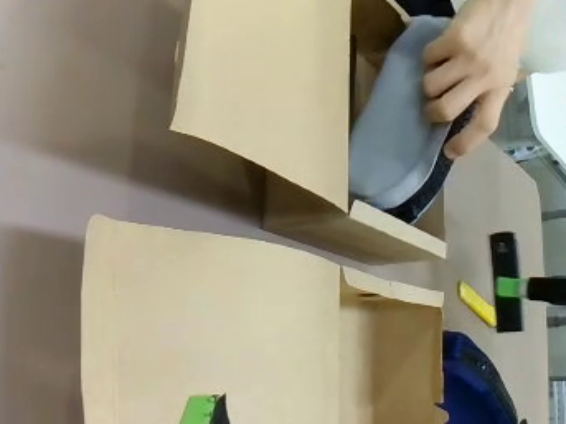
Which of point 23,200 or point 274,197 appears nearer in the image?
point 23,200

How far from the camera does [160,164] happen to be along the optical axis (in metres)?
0.424

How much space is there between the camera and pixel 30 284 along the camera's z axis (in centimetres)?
33.3

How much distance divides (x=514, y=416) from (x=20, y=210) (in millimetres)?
650

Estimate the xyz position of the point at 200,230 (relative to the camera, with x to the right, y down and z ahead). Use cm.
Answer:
(-6.2, 1.3, 44.5)

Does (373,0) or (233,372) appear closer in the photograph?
(233,372)

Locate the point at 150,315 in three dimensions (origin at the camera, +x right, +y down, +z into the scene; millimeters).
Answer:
(-69, 52, 301)

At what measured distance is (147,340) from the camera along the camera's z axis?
296mm

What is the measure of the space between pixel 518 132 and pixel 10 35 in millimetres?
1441

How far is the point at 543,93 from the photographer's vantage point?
1.417 metres

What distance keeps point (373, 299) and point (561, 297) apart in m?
0.221

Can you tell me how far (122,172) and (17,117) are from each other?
0.280 ft

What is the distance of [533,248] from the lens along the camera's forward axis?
3.596ft

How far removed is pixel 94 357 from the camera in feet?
0.886

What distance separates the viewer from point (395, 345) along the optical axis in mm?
596

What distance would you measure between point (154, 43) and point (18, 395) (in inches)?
10.35

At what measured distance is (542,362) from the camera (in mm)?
1056

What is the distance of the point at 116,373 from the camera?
0.913 feet

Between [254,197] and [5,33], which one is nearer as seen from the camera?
[5,33]

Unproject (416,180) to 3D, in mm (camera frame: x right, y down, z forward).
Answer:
(113, -27, 502)

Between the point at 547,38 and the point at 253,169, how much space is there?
0.534 m

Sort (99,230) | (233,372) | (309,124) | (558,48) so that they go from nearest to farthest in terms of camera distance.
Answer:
1. (99,230)
2. (233,372)
3. (309,124)
4. (558,48)

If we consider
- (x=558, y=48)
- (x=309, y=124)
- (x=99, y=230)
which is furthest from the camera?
(x=558, y=48)
